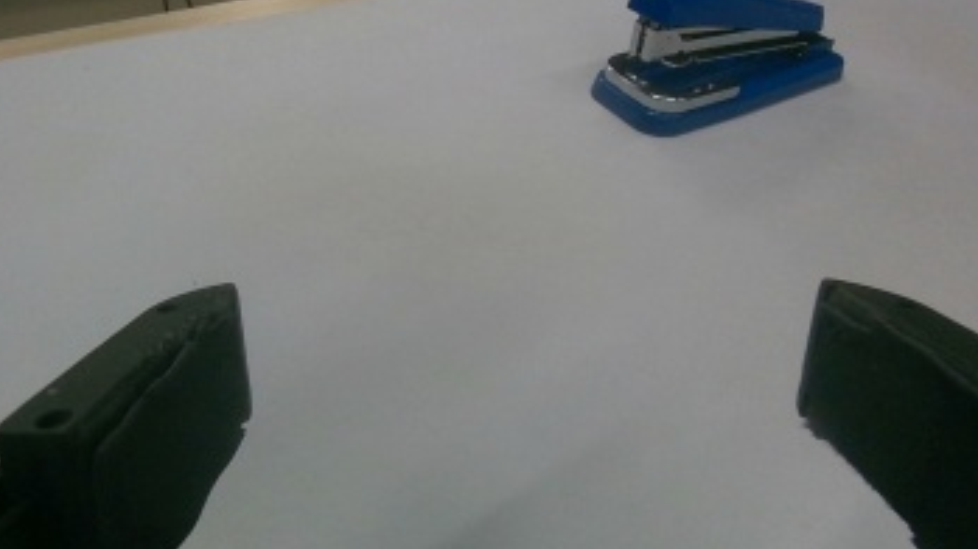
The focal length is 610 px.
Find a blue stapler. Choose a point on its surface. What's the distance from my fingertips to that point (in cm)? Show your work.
Where the fingertips would meet: pixel (514, 309), depth ≈ 11.4 cm
Blue stapler: pixel (727, 51), depth ≈ 28.8 cm
Forward = object depth - fingertip depth = 28.8 - 11.4 = 17.4 cm
Right of the fingertips ≈ 11.6 cm
Down from the fingertips ≈ -11.1 cm
Total distance = √(forward² + right² + down²) = √(17.4² + 11.6² + (-11.1)²) = 23.7 cm
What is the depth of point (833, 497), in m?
0.156
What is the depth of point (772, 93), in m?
0.298
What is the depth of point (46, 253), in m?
0.220
